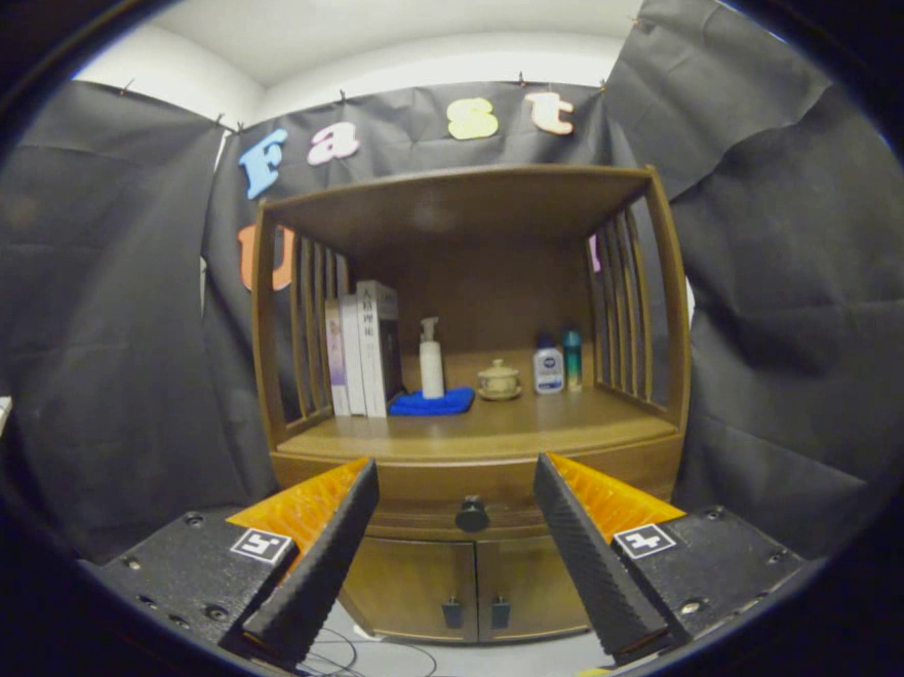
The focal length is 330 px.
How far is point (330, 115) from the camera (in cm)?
108.6
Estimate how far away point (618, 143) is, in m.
1.048
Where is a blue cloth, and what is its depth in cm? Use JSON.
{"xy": [413, 404], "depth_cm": 57.3}
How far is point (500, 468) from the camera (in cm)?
34.8
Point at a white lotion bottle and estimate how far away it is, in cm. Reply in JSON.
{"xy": [431, 353], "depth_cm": 68.0}
